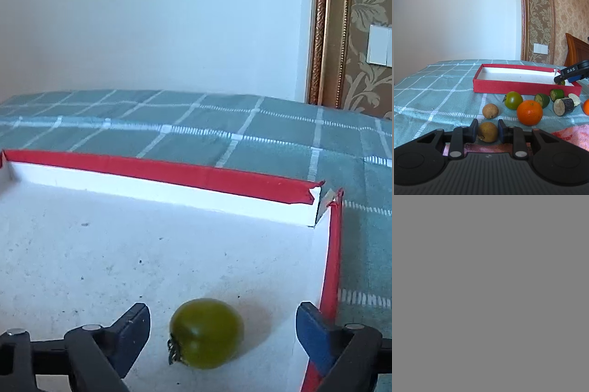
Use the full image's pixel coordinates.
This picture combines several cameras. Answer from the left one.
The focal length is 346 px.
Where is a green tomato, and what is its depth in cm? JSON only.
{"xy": [206, 333], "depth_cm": 15.0}
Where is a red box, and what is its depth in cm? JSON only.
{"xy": [154, 172], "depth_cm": 26.9}
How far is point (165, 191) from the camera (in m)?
0.271
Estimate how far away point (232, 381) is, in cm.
15.8
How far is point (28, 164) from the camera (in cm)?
30.0
